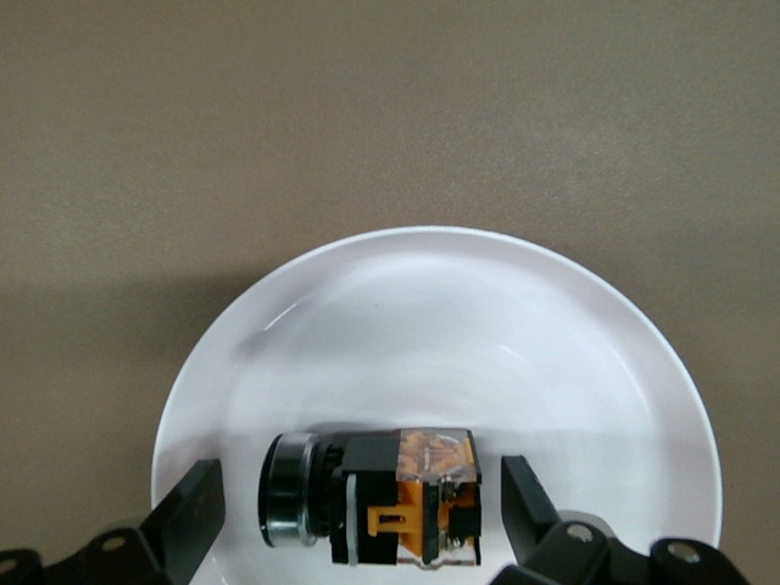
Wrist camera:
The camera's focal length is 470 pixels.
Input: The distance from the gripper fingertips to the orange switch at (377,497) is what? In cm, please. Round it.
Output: 3
